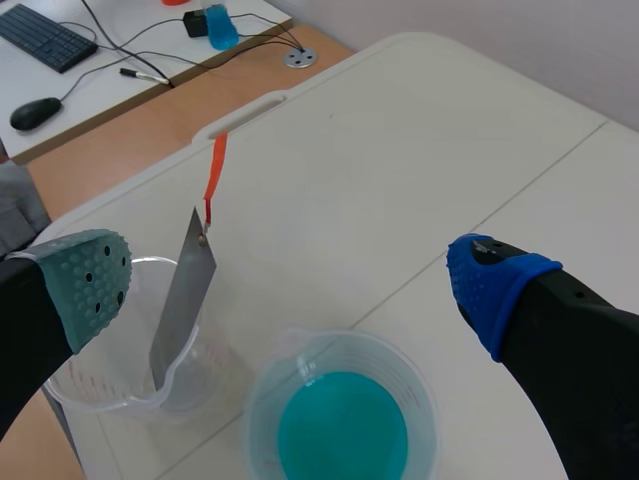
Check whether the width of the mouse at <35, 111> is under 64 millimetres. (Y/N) Y
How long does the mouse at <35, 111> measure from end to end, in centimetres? 10.2 centimetres
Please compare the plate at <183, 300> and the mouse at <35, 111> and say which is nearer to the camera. The plate
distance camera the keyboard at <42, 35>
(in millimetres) 971 millimetres
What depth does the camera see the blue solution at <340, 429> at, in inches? 9.7 inches
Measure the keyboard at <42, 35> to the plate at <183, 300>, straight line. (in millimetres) 1120 millimetres
